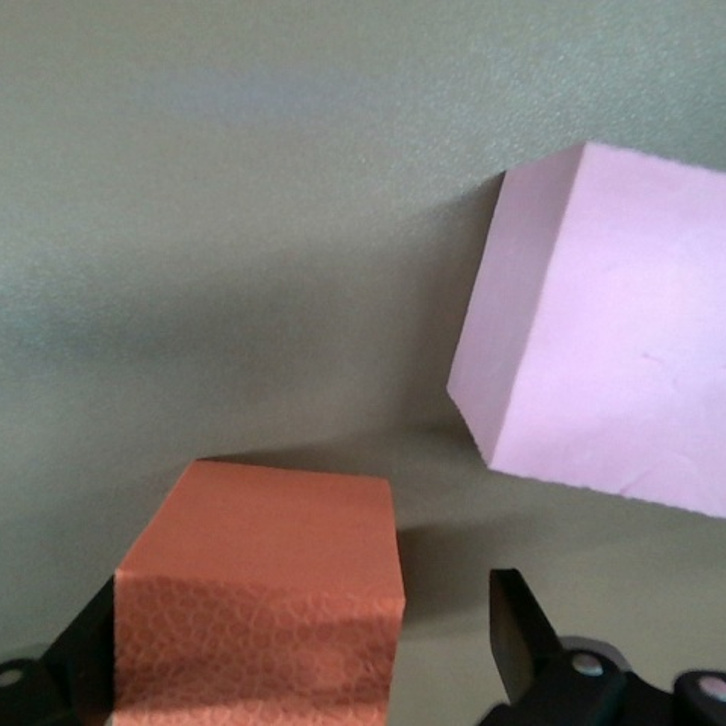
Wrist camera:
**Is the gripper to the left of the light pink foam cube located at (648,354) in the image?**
yes

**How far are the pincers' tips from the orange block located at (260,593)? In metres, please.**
0.051 metres

